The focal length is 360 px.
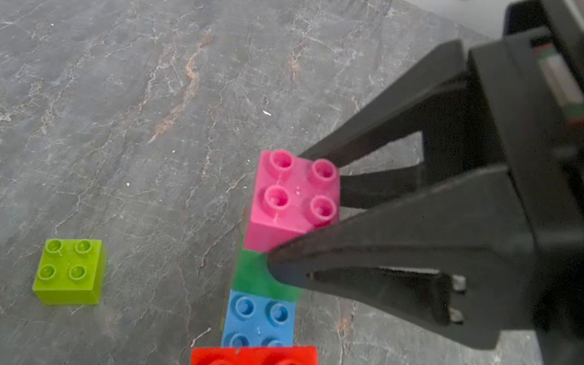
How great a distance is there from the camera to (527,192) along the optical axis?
0.09m

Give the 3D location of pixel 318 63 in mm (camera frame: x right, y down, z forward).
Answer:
(26, -121, 419)

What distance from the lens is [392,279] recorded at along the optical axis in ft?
0.44

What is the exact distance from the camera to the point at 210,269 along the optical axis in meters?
0.23

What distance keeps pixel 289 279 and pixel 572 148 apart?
8.9 cm

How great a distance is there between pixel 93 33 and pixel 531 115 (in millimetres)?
398

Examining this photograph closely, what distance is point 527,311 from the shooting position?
0.10m

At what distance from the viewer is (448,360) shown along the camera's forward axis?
0.23 meters

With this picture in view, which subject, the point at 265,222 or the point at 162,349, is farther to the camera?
the point at 162,349

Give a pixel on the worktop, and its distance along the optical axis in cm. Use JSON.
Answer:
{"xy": [23, 93], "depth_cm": 29.5}

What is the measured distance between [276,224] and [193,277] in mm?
127

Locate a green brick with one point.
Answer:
[258,275]

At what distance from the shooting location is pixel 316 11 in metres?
0.50

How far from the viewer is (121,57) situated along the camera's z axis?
0.35 m

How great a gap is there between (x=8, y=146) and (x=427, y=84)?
0.957 feet

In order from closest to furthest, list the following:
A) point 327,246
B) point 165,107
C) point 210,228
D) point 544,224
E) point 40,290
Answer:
point 544,224 < point 327,246 < point 40,290 < point 210,228 < point 165,107

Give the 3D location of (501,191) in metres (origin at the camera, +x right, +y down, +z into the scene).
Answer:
(0.049, 0.003, 0.091)

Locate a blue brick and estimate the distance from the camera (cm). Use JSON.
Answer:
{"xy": [258, 317], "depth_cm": 15.8}

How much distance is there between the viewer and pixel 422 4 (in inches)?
24.15
